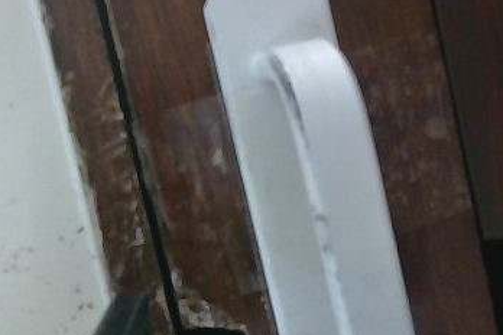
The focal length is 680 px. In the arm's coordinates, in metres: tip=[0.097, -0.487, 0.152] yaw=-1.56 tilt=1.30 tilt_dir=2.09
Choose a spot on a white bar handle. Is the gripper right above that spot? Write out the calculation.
White bar handle: pixel (291, 91)
Going straight down, the gripper lands at: (333, 295)
Gap right in the image ≈ -0.009 m
Gap up in the image ≈ 0.053 m
Image right, in the arm's axes = (cos(yaw), sin(yaw)) = (cos(-1.56), sin(-1.56)) = (0.011, -1.000)
Image up, in the arm's axes = (-sin(yaw), cos(yaw)) = (1.000, 0.011)
Move = gap right × image right + gap up × image up = -0.009 × (0.011, -1.000) + 0.053 × (1.000, 0.011) = (0.053, 0.010) m
Goal = tip + move = (0.097, -0.487) + (0.053, 0.010) = (0.150, -0.477) m
Distance to move = √(0.053² + 0.010²) = 0.054 m
Lined up (within 0.02 m)? 0.054 ≥ 0.02, so no
